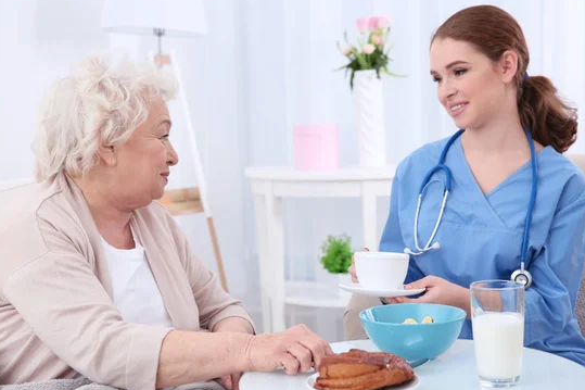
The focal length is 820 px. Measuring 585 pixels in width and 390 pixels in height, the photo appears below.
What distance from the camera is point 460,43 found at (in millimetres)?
1686

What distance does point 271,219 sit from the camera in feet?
9.11

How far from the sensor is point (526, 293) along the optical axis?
1586 mm

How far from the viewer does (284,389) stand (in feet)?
3.91

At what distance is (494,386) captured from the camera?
1174 millimetres

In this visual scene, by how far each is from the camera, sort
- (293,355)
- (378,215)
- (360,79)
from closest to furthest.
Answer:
(293,355)
(360,79)
(378,215)

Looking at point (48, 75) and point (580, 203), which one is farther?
point (48, 75)

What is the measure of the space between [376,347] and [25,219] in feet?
2.09

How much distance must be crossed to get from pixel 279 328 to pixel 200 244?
0.92m

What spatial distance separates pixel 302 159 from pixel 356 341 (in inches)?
53.0

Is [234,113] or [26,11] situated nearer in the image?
[26,11]

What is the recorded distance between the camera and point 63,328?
131 cm

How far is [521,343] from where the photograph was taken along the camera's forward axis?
1.17 meters

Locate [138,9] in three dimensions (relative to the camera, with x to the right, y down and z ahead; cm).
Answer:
(-54, -65, 287)

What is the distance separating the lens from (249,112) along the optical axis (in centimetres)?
357

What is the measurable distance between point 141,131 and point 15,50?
1.45 meters

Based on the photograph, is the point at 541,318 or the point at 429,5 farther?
the point at 429,5

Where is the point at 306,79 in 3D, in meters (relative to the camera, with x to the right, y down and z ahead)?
(0.06, -0.48, 3.37)

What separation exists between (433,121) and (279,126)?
26.4 inches

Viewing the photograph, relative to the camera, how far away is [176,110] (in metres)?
3.50

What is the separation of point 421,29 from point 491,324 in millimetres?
2177

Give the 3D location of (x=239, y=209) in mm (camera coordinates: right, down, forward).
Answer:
(-237, 63, 3633)

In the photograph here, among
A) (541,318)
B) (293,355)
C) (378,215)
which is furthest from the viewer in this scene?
(378,215)
